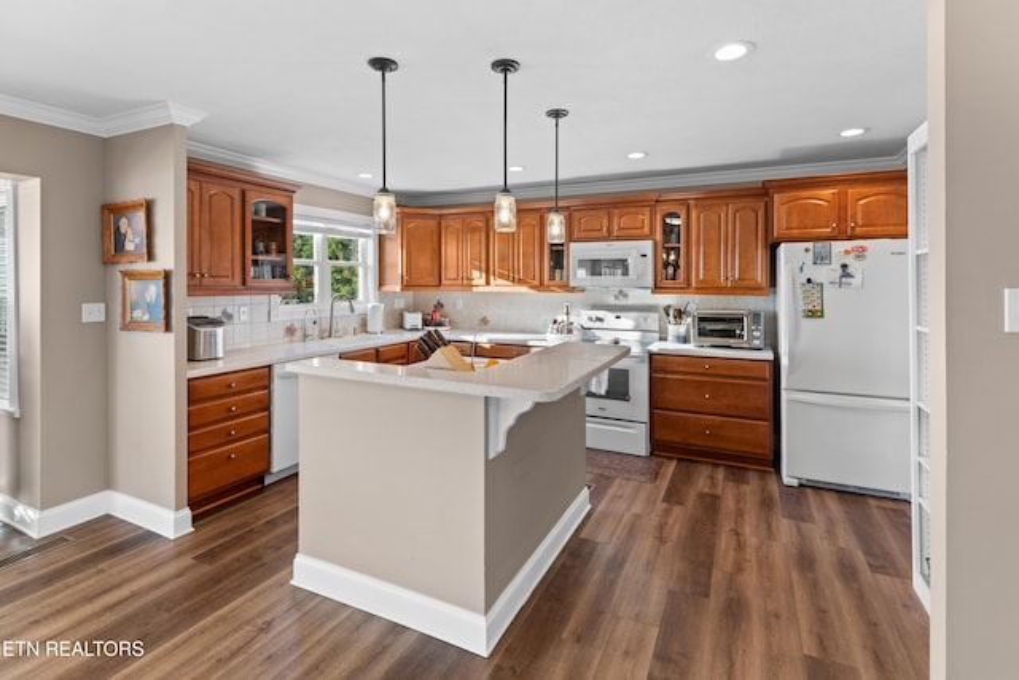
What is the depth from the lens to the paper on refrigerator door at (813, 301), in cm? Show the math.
Edge pixels: (810, 278), (811, 318)
Actual span across the view ≈ 27.8 cm
Span in the image = √((811 - 810)² + (318 - 278)²) = 40 px
Focal length ≈ 540 px
Depth = focal length × actual span / span in the image = 540 × 27.8 / 40 = 375.3 cm
